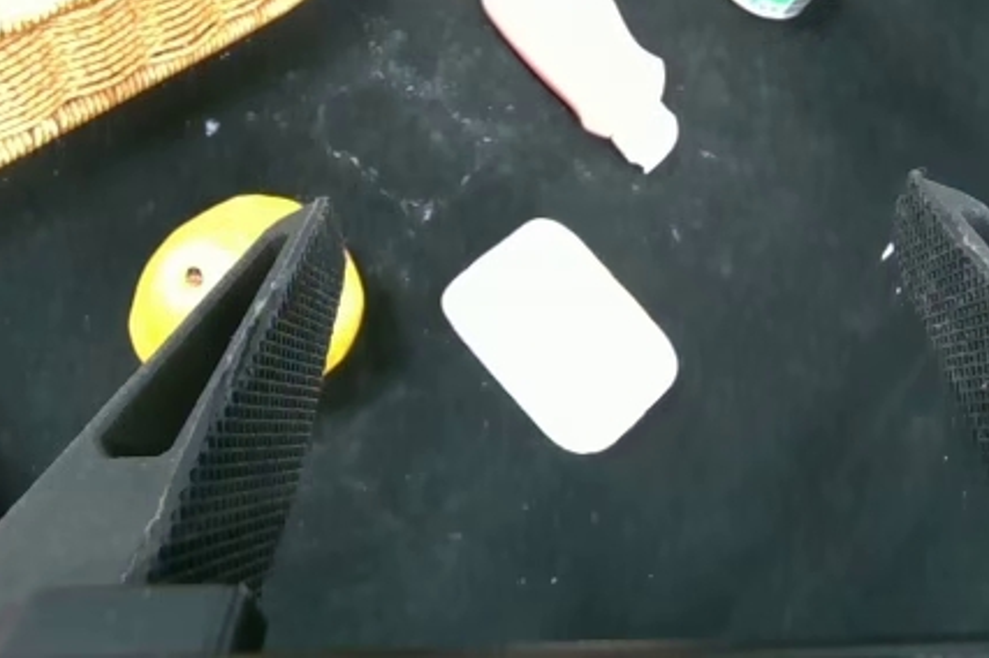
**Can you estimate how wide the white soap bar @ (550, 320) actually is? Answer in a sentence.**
The span of the white soap bar @ (550, 320) from edge to edge is 0.087 meters.

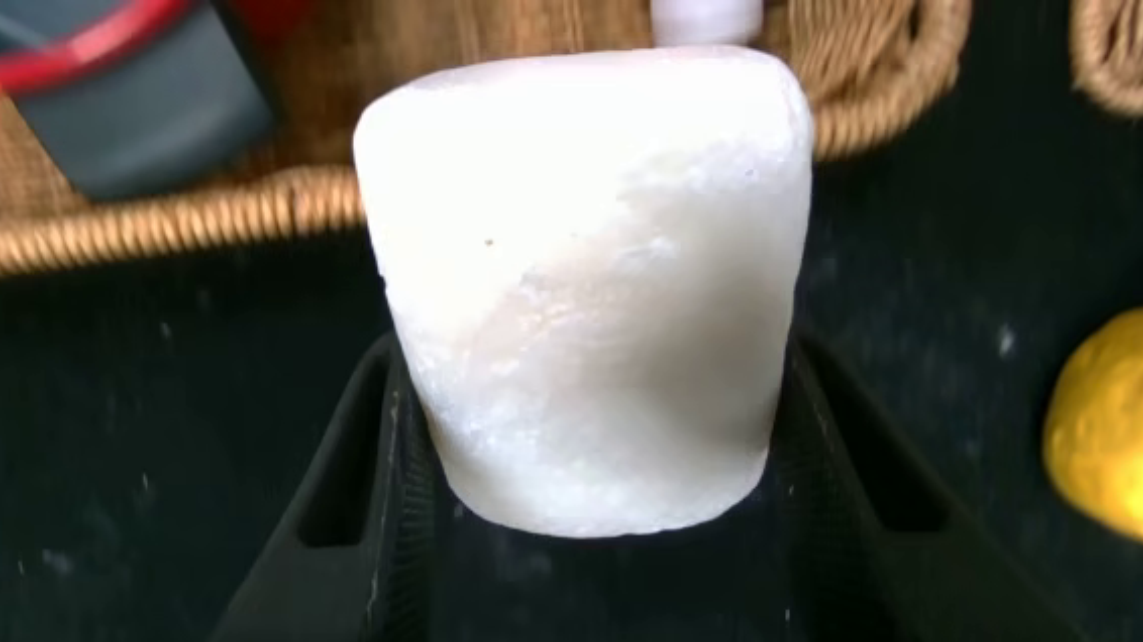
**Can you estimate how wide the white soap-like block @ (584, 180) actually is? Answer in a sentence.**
The span of the white soap-like block @ (584, 180) from edge to edge is 0.061 meters.

